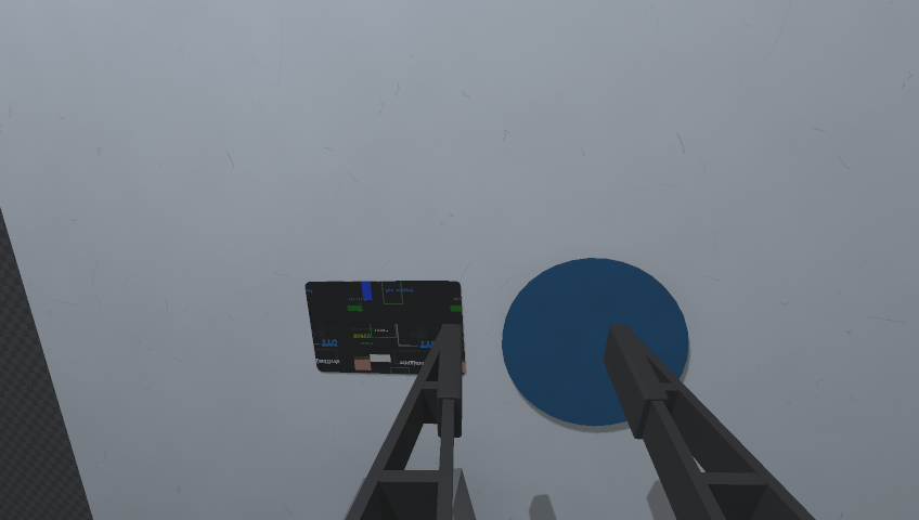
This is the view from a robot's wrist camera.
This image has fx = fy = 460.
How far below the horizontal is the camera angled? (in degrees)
about 72 degrees

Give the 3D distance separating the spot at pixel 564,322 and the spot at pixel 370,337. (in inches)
about 4 inches

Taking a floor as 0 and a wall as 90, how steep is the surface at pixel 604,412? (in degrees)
about 0 degrees

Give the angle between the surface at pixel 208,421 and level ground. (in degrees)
about 0 degrees

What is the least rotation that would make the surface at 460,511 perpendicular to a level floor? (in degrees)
about 0 degrees

